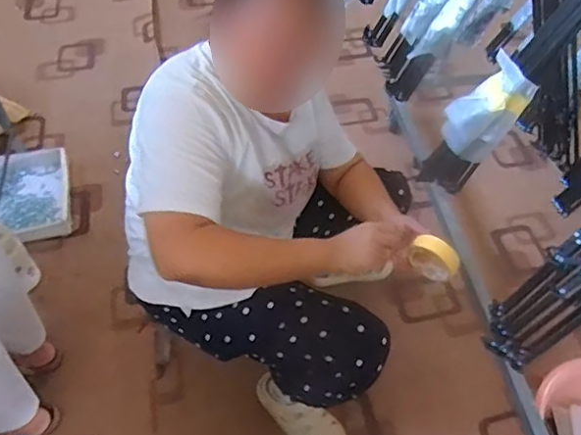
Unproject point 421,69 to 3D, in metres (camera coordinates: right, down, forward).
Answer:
(0.269, -0.305, 1.111)

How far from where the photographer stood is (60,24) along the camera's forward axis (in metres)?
2.202

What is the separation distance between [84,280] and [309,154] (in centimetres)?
84.2

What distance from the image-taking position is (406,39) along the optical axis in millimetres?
1166

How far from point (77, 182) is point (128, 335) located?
0.566 m

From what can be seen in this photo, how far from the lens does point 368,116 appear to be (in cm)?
201.5

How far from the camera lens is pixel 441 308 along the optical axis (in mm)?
1539

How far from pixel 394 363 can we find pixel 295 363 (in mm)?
586

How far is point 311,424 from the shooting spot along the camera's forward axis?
1.298 m

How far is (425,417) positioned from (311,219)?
0.692 metres

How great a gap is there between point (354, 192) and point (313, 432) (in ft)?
1.884

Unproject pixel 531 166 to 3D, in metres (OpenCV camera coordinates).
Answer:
(0.833, -0.178, 1.851)

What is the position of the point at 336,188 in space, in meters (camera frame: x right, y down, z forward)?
(0.100, -0.063, 1.192)

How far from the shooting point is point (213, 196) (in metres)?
0.898

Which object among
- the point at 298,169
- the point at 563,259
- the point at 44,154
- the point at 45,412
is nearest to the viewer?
the point at 563,259

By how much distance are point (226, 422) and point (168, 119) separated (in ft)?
2.626

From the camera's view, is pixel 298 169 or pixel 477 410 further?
pixel 477 410

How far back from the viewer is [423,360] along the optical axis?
60.57 inches

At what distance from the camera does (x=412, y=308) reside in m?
1.561

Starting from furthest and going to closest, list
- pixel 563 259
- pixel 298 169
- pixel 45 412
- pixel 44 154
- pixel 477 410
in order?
pixel 44 154, pixel 477 410, pixel 45 412, pixel 298 169, pixel 563 259

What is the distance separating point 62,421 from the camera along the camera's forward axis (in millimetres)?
1376

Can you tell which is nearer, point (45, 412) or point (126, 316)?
point (45, 412)

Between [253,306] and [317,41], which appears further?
[253,306]
